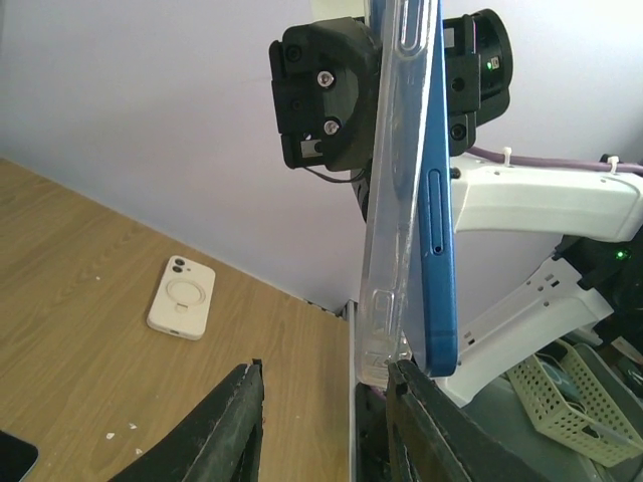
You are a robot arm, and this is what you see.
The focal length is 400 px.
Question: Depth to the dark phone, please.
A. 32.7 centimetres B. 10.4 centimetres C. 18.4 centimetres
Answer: A. 32.7 centimetres

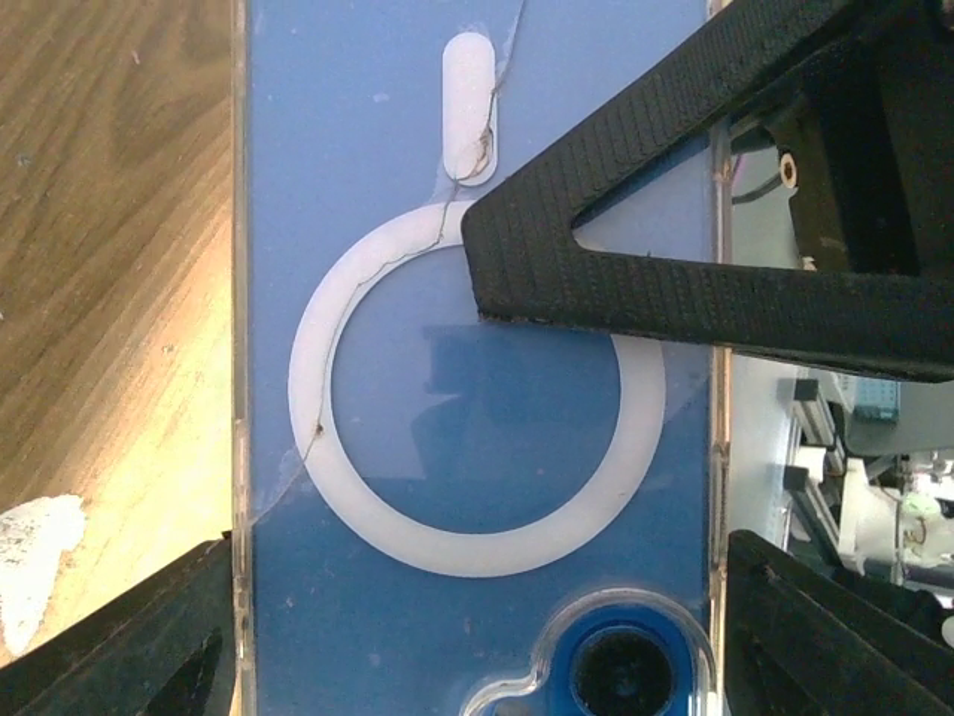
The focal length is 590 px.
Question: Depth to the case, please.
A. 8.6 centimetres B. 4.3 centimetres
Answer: A. 8.6 centimetres

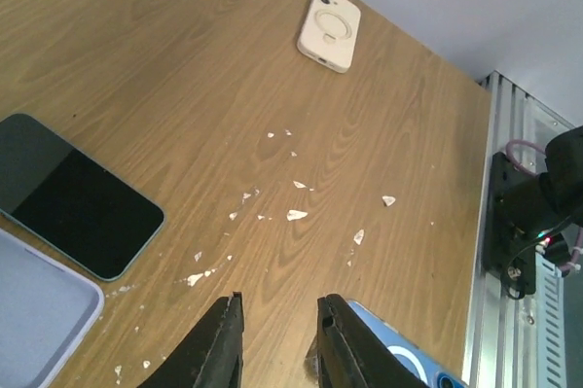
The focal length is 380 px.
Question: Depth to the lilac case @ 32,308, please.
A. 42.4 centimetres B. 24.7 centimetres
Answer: B. 24.7 centimetres

